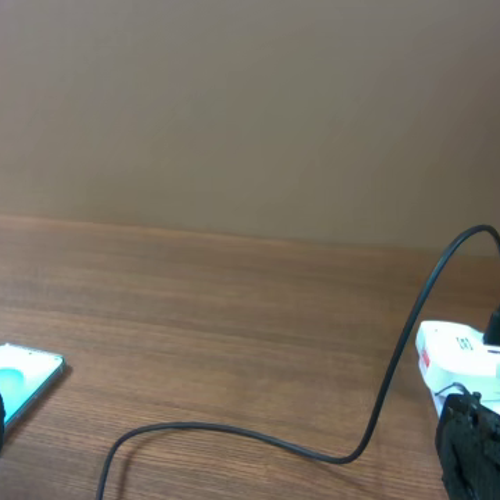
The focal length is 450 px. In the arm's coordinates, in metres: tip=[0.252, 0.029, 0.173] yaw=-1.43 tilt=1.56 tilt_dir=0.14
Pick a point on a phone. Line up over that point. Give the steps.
Phone: pixel (21, 368)
Spot straight below the gripper: below the image
Gap right in the image ≈ -0.160 m
Gap up in the image ≈ 0.219 m
Image right, in the arm's axes = (cos(yaw), sin(yaw)) = (cos(-1.43), sin(-1.43)) = (0.140, -0.990)
Image up, in the arm's axes = (-sin(yaw), cos(yaw)) = (0.990, 0.140)
Move = gap right * image right + gap up * image up = -0.160 * (0.140, -0.990) + 0.219 * (0.990, 0.140) = (0.194, 0.189) m
Goal = tip + move = (0.252, 0.029) + (0.194, 0.189) = (0.446, 0.218) m
Distance to move = sqrt(0.194^2 + 0.189^2) = 0.271 m
Lined up before the move (within 0.02 m)? 0.271 >= 0.02, so no
